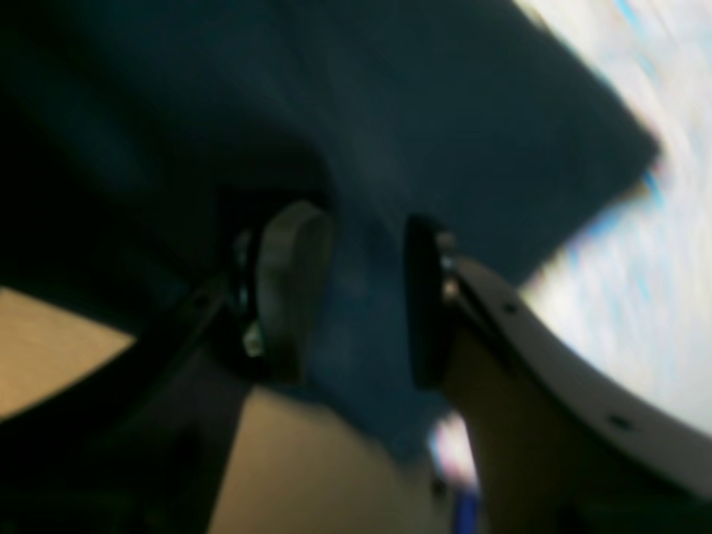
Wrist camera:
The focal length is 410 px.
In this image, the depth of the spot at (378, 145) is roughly 16.5 centimeters.
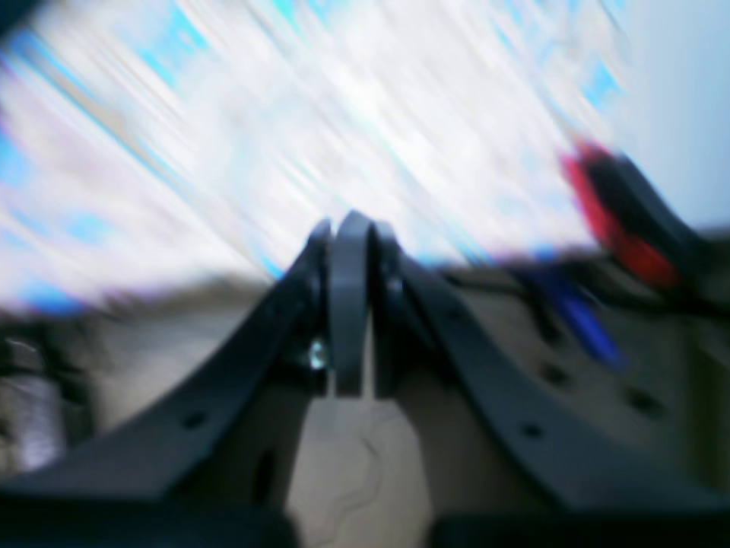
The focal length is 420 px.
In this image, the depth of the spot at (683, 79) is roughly 30.1 centimeters.
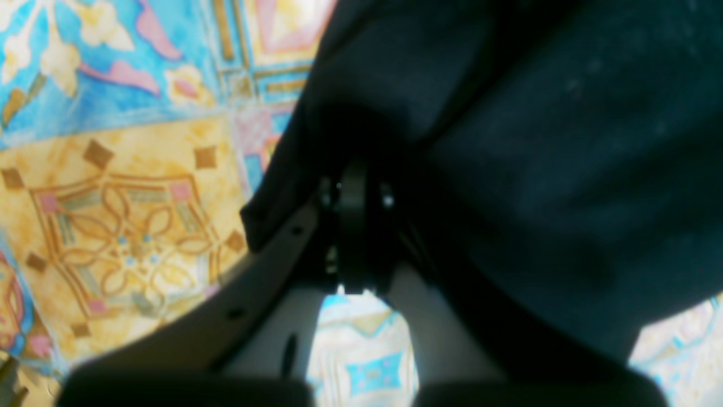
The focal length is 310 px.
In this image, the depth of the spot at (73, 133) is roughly 9.9 centimeters.
